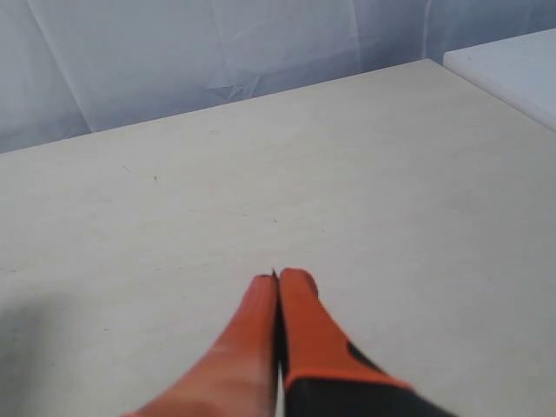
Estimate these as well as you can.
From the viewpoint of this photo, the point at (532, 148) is 45.3 cm away.
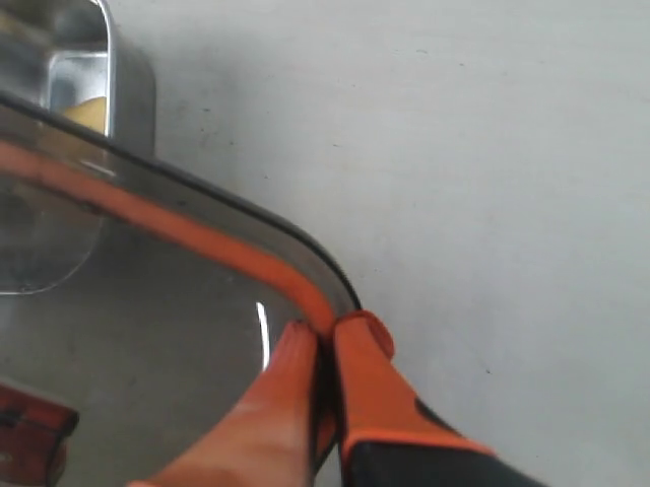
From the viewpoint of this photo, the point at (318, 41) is 28.1 cm away.
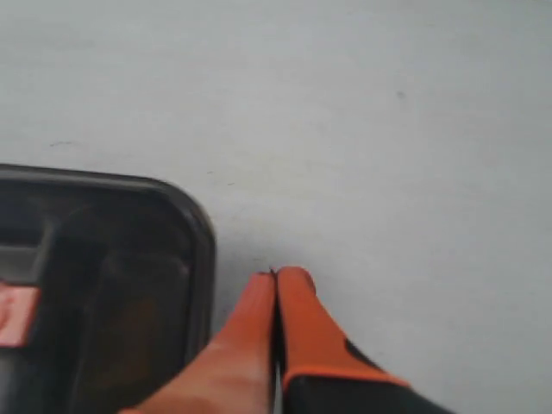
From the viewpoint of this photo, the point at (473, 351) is 26.4 cm away.
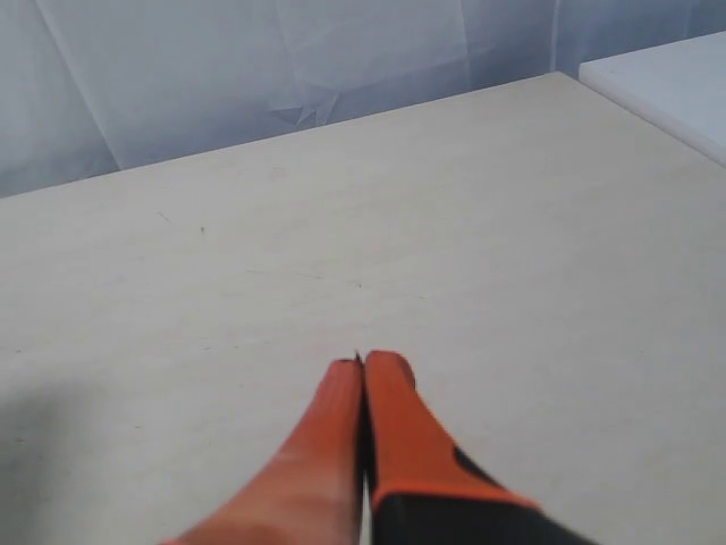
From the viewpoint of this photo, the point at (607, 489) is 27.0 cm away.
